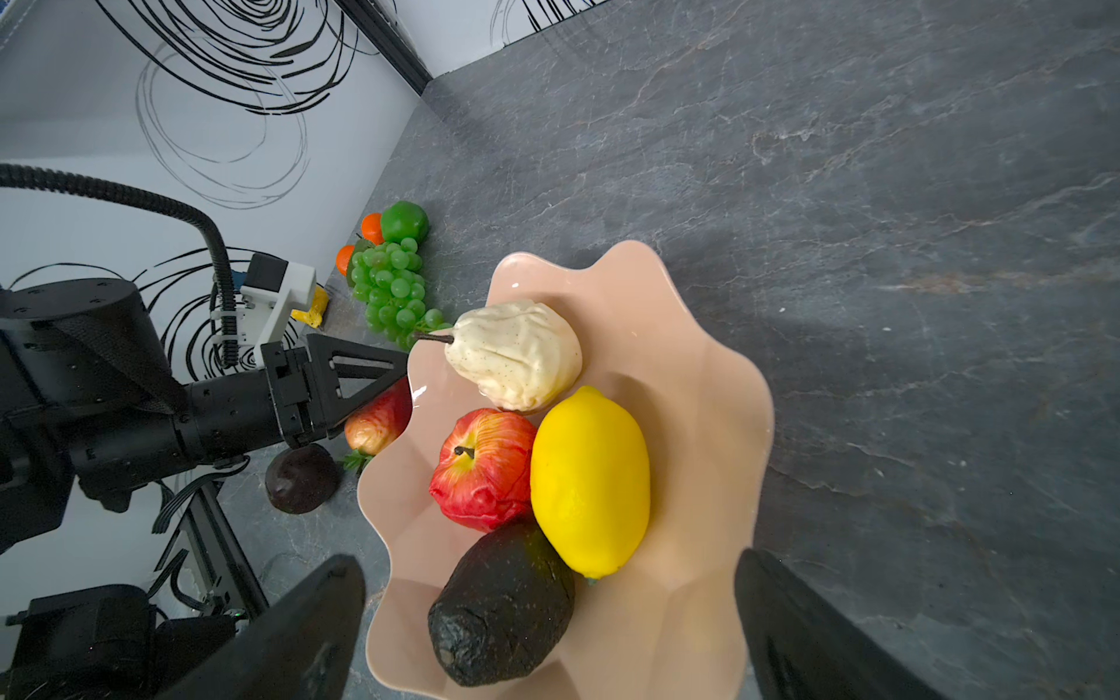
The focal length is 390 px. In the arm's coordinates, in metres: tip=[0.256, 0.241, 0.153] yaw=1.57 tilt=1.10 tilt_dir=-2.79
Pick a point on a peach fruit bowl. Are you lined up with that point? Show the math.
Peach fruit bowl: at (696, 424)
Going straight down, the gripper lands at: (683, 577)
Gap right in the image ≈ 0.019 m
Gap up in the image ≈ 0.062 m
Image right, in the arm's axes = (cos(yaw), sin(yaw)) = (cos(1.57), sin(1.57)) = (0.001, 1.000)
Image up, in the arm's axes = (-sin(yaw), cos(yaw)) = (-1.000, 0.001)
Move = gap right * image right + gap up * image up = 0.019 * (0.001, 1.000) + 0.062 * (-1.000, 0.001) = (-0.062, 0.019) m
New position = tip + move = (0.256, 0.241) + (-0.062, 0.019) = (0.194, 0.260) m
Length of the move = sqrt((-0.062)^2 + 0.019^2) = 0.065 m
Lined up (within 0.02 m)? 0.065 >= 0.02, so no
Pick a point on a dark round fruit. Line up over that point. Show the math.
Dark round fruit: at (301, 479)
Going straight down, the gripper lands at: (683, 577)
Gap right in the image ≈ -0.340 m
Gap up in the image ≈ 0.082 m
Image right, in the arm's axes = (cos(yaw), sin(yaw)) = (cos(1.57), sin(1.57)) = (0.001, 1.000)
Image up, in the arm's axes = (-sin(yaw), cos(yaw)) = (-1.000, 0.001)
Move = gap right * image right + gap up * image up = -0.340 * (0.001, 1.000) + 0.082 * (-1.000, 0.001) = (-0.082, -0.340) m
New position = tip + move = (0.256, 0.241) + (-0.082, -0.340) = (0.174, -0.099) m
Length of the move = sqrt((-0.082)^2 + (-0.340)^2) = 0.350 m
Already lined up (within 0.02 m)? 0.350 >= 0.02, so no
